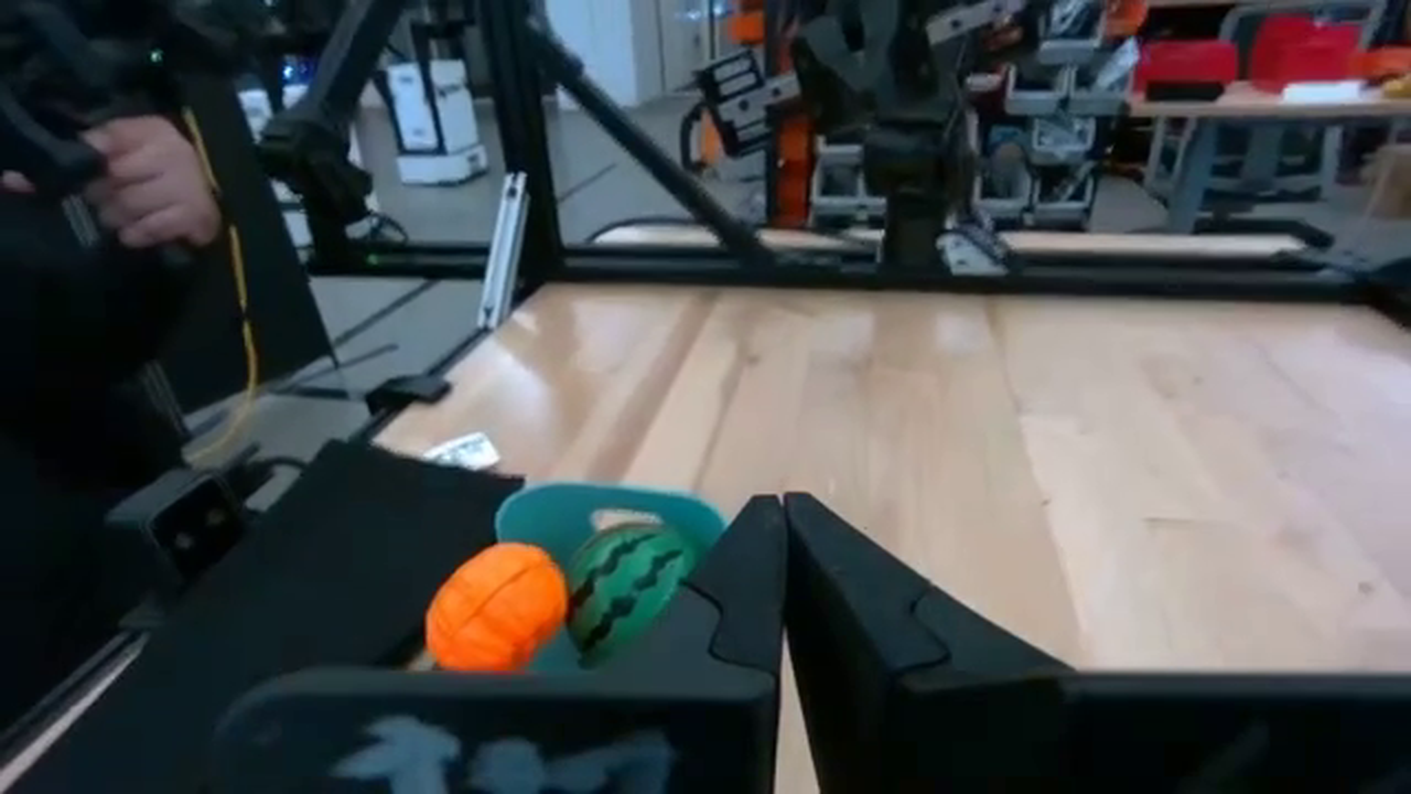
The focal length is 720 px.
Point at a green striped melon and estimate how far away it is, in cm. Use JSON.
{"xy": [629, 565], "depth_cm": 27.5}
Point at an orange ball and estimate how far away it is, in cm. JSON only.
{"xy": [497, 609], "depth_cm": 24.7}
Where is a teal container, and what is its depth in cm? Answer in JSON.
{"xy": [552, 514], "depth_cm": 32.3}
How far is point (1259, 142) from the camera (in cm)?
244.8
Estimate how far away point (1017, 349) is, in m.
0.536
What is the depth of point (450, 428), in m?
0.480
